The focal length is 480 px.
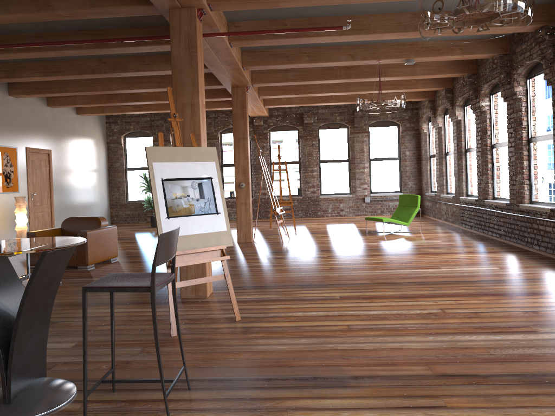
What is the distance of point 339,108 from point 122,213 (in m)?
7.24

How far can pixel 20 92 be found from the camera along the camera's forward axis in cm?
969

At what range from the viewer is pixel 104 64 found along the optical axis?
810 cm

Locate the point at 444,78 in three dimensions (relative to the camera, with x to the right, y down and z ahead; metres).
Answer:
(3.71, -2.38, 10.67)

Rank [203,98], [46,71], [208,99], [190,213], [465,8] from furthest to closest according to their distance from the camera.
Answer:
[208,99] > [46,71] > [203,98] > [190,213] > [465,8]

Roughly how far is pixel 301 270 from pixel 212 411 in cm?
394

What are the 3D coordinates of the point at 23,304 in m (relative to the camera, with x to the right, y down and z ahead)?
(-1.38, 0.64, 2.61)

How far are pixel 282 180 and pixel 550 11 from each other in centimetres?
910

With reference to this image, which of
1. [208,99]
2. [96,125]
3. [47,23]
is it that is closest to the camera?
[47,23]

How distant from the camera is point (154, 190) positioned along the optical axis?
409 cm

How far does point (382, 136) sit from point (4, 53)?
1029cm

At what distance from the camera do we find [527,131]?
25.0 feet

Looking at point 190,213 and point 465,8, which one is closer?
point 465,8

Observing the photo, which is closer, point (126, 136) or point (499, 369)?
point (499, 369)

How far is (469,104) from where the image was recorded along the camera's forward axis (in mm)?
10296

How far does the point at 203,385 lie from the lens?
2926mm

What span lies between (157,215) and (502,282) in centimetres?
382

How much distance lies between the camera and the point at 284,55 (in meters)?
7.94

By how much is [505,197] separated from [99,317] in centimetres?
713

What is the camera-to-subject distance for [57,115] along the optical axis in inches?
458

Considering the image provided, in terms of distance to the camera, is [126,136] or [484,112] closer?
[484,112]

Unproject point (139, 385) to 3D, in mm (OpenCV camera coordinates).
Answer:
(-849, 1232, 2954)

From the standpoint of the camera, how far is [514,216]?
7899mm
